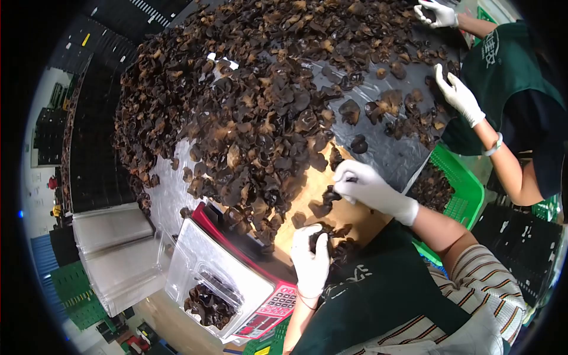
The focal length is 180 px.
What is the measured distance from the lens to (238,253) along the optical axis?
0.992ft

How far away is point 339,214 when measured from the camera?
0.363 meters

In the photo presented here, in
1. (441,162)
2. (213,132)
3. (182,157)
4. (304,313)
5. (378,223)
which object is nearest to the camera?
(304,313)

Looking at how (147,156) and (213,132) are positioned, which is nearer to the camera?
(213,132)

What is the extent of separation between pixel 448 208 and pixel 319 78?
872mm

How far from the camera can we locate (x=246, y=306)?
289 millimetres

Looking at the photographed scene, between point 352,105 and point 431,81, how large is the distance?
226 millimetres

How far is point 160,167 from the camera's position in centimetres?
40.3

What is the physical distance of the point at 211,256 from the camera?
289 mm

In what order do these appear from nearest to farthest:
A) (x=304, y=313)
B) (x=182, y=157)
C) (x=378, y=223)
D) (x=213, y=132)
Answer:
1. (x=304, y=313)
2. (x=213, y=132)
3. (x=378, y=223)
4. (x=182, y=157)

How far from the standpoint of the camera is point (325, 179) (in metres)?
0.362

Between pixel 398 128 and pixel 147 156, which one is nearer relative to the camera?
pixel 398 128

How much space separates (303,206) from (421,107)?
0.350 m

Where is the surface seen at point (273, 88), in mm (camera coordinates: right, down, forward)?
(-55, -184, 318)

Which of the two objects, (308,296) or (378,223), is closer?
(308,296)

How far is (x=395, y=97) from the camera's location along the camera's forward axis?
0.308m

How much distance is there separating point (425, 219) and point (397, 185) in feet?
0.345

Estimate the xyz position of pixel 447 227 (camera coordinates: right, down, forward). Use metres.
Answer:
(0.261, 0.080, 0.239)

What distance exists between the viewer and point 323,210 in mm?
346

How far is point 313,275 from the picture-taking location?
0.282m

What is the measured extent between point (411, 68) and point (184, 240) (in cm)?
63.3

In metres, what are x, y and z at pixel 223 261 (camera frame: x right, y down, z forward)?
(-0.142, 0.143, 0.287)

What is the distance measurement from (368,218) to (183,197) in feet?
1.477
